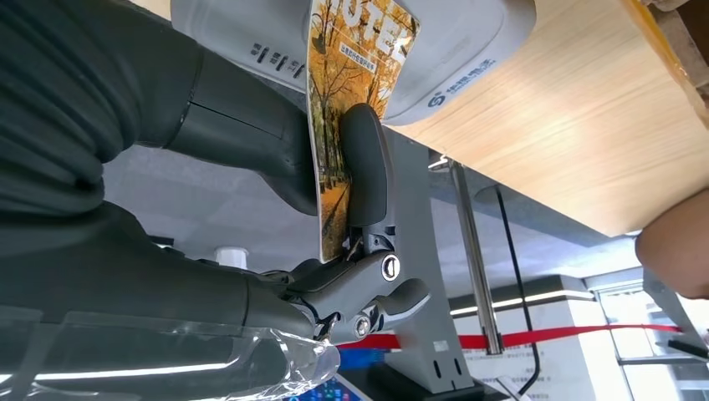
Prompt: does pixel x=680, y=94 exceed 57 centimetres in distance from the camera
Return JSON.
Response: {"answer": false}

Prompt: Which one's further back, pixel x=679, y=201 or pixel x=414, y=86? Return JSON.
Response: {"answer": "pixel x=679, y=201"}

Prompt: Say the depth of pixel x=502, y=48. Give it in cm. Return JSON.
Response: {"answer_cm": 15.3}

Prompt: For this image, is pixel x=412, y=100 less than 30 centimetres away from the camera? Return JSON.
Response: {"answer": true}

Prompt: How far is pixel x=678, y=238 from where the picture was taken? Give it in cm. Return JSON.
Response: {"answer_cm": 46.1}

